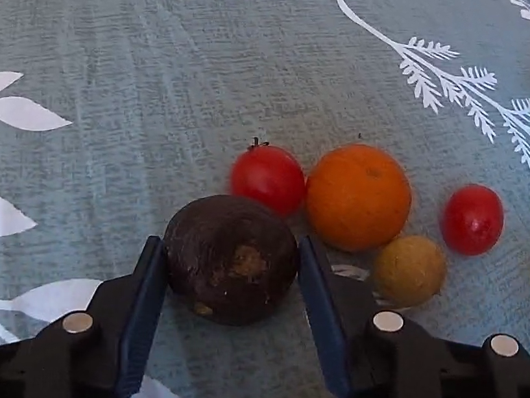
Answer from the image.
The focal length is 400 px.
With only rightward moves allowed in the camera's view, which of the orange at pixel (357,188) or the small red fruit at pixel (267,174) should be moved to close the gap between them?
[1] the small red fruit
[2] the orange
1
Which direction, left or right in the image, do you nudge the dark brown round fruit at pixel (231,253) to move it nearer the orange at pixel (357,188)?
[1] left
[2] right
2
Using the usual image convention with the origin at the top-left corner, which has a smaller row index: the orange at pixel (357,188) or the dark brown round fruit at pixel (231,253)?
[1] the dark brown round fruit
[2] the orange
2
